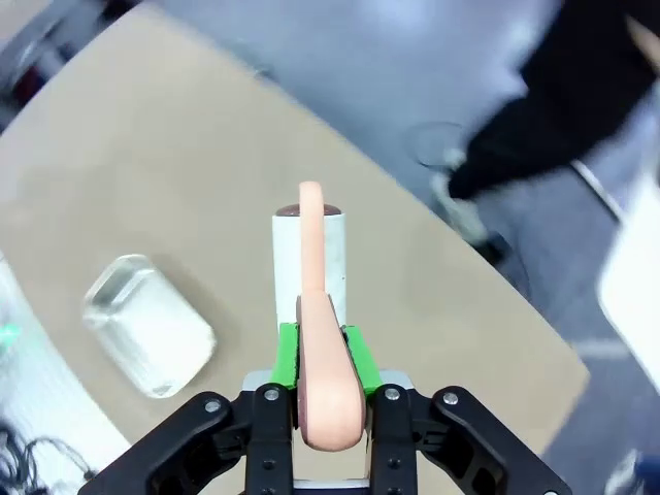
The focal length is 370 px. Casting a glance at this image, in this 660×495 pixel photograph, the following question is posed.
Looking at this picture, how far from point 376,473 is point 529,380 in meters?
0.557

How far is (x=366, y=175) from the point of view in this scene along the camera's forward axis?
578 mm

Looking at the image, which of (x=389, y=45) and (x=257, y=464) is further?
(x=389, y=45)

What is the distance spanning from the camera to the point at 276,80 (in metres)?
1.631

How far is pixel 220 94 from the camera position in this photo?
0.600 metres

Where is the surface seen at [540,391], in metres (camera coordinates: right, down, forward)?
(0.340, 0.223, 0.514)

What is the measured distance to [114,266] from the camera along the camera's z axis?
46.9 centimetres

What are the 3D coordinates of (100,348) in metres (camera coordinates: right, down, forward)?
(-0.363, 0.147, 0.497)

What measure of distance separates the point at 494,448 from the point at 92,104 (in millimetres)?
801

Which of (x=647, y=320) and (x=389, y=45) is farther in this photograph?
(x=389, y=45)

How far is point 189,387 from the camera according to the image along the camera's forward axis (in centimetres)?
49.5

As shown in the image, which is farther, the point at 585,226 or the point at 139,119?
the point at 585,226

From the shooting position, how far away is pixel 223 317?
52.0 centimetres

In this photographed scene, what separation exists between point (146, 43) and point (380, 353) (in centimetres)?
74.3

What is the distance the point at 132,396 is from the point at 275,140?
1.522 ft

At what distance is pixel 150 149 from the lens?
57.2 cm

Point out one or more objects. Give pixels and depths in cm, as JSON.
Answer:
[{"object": "lint roller", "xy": [307, 270], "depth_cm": 17.9}]

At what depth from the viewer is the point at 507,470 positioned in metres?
0.073
